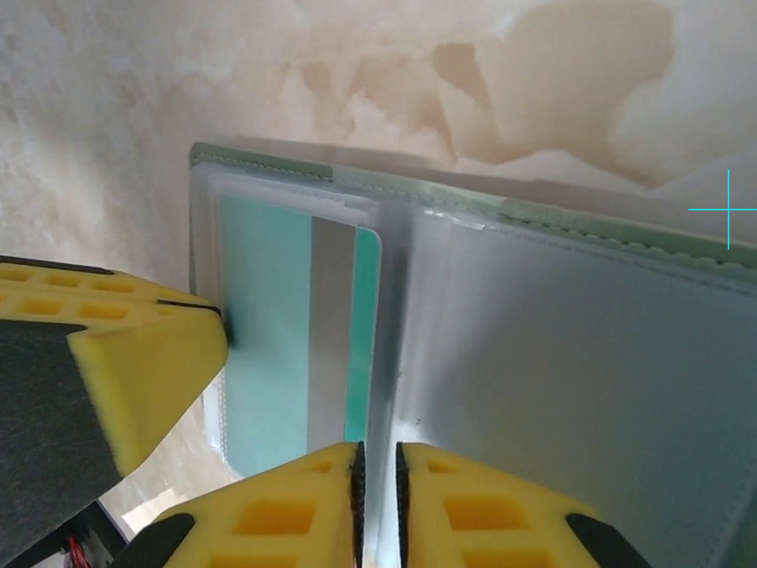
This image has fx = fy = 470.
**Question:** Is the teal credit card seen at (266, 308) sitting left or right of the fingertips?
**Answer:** left

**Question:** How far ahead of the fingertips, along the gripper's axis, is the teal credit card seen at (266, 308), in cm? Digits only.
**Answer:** 4.1

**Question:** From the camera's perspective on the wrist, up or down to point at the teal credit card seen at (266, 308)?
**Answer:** up

